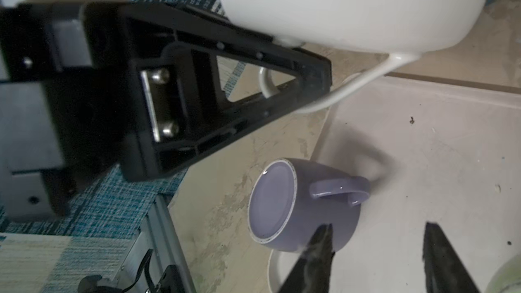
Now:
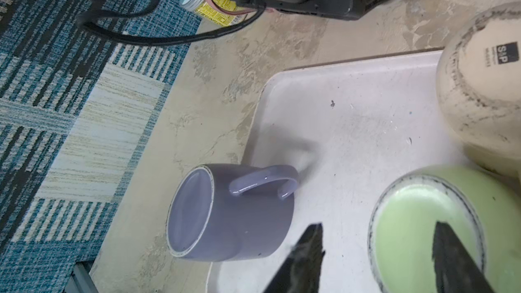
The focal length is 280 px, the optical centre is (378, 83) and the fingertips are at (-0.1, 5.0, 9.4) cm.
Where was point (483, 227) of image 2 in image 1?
out of view
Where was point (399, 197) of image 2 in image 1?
out of view
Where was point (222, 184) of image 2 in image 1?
[304, 184]
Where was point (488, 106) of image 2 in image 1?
out of view
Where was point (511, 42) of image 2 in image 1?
out of view
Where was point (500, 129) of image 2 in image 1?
out of view
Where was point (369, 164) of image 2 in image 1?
[447, 198]
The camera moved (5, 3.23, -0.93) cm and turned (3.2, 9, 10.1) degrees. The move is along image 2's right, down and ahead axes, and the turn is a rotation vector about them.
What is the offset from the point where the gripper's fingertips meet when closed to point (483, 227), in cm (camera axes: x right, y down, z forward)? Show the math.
Same point in image 1: out of view, so can't triangulate
Depth by eye: about 11.4 cm
Right of the camera: about 4.3 cm
Down from the camera: about 5.5 cm
From the fingertips = (right, down, depth) - fingertips = (4.3, 5.5, 11.4) - (-0.1, 5.0, 9.4) = (4.4, 0.5, 2.0) cm
Between the fingers? no
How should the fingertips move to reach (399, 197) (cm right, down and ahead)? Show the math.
Same point in image 1: out of view, so can't triangulate
Depth by eye: about 13.6 cm
Right of the camera: about 1.0 cm
Down from the camera: about 5.2 cm
From the fingertips = (right, down, depth) - fingertips = (1.0, 5.2, 13.6) - (-0.1, 5.0, 9.4) = (1.1, 0.2, 4.2) cm
Between the fingers? no
